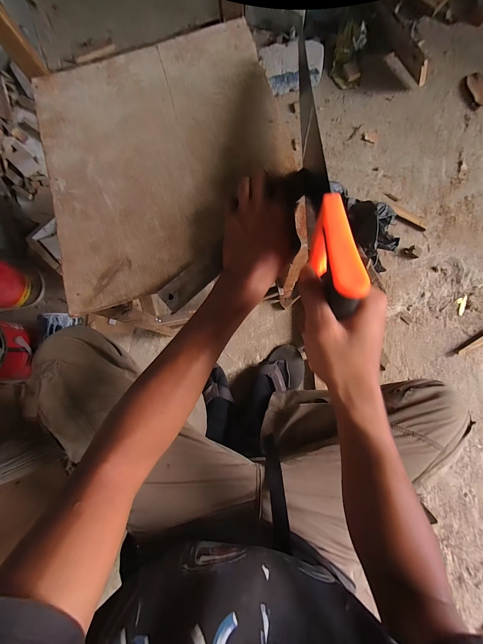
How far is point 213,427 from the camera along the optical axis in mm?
645

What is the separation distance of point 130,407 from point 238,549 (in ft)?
0.69

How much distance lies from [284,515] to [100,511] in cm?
27.7

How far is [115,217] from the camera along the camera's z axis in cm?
35.2

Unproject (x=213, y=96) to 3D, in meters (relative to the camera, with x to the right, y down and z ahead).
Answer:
(-0.041, -0.329, 0.374)

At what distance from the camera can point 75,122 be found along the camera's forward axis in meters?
0.38

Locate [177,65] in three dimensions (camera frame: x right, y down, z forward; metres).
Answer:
(-0.097, -0.388, 0.387)

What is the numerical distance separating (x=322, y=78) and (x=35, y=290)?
113.2cm

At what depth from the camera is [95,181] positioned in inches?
14.20

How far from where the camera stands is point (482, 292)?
0.76 metres

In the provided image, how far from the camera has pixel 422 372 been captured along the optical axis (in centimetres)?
74.3

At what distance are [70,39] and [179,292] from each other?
1.31 metres

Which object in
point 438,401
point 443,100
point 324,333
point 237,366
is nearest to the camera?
point 324,333

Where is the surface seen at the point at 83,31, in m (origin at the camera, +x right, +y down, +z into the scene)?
(-0.587, -1.078, 0.948)

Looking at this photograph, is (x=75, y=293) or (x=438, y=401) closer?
(x=75, y=293)

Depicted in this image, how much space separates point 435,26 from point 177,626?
1.54 m

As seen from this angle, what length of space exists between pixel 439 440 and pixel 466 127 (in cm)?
96.3

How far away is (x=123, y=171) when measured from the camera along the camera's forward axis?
363mm

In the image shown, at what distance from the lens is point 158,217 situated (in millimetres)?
349

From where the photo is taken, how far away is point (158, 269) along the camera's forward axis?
0.34 m

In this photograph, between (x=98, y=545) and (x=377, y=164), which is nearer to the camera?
(x=98, y=545)

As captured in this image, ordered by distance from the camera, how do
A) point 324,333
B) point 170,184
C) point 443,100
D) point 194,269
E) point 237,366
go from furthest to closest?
point 443,100 → point 237,366 → point 170,184 → point 194,269 → point 324,333

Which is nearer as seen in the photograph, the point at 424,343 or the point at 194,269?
the point at 194,269
